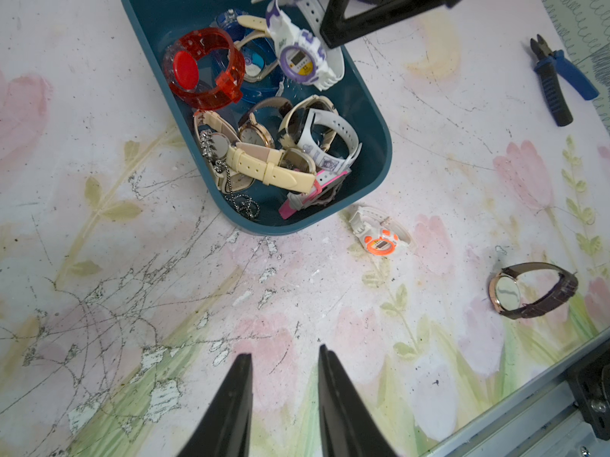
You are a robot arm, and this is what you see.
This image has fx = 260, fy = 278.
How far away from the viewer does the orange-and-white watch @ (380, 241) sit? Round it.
26 cm
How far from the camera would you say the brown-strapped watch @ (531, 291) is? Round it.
34 cm
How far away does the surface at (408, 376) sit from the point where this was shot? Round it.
26 cm
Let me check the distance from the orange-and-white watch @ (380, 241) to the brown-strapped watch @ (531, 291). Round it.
23 cm
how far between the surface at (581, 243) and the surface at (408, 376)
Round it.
34 cm
